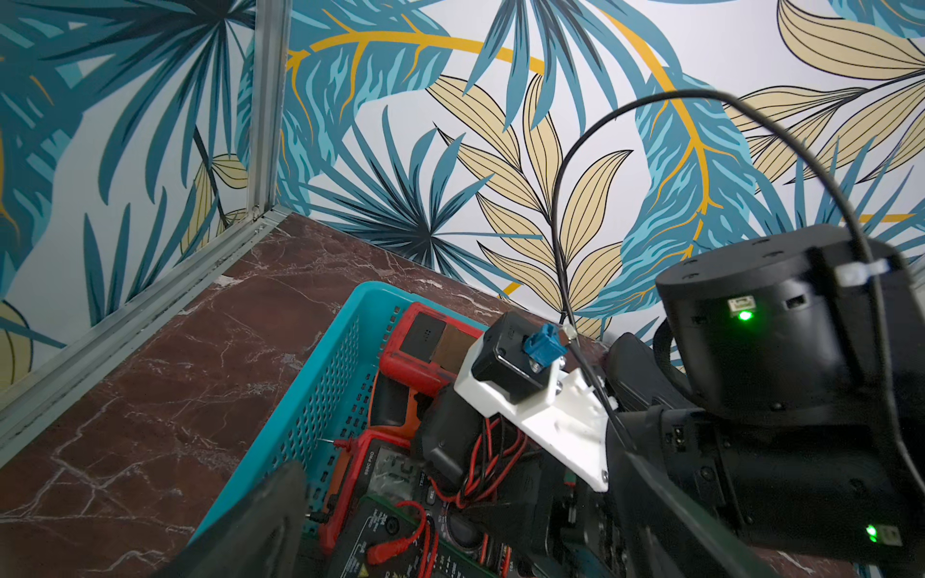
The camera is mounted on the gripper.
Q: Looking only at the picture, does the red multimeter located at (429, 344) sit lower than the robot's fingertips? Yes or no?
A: no
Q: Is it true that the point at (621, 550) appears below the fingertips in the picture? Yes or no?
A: yes
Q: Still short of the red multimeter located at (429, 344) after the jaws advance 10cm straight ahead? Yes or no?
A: yes
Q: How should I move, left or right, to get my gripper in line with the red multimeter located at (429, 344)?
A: left
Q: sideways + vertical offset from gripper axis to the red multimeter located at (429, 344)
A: 3.3cm to the left; 11.0cm down
